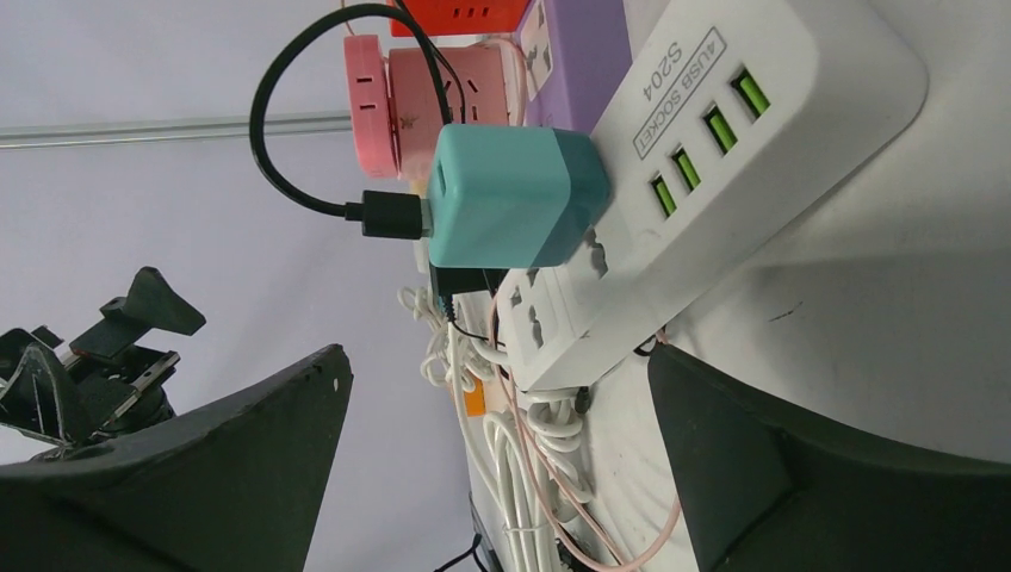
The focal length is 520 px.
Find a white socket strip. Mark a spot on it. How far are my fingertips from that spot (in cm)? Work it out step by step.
Where the fingertips would meet: pixel (502, 352), depth ≈ 14.9 cm
White socket strip: pixel (837, 72), depth ≈ 9.0 cm
Forward = object depth − fingertip depth = 9.0 − 14.9 = -5.9 cm
Right of the fingertips ≈ 6.0 cm
Down from the fingertips ≈ -5.6 cm
Distance = √(forward² + right² + down²) = √((-5.9)² + 6.0² + (-5.6)²) = 10.1 cm
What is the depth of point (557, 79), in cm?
20.4
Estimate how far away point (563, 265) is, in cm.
17.4
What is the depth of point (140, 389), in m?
0.432
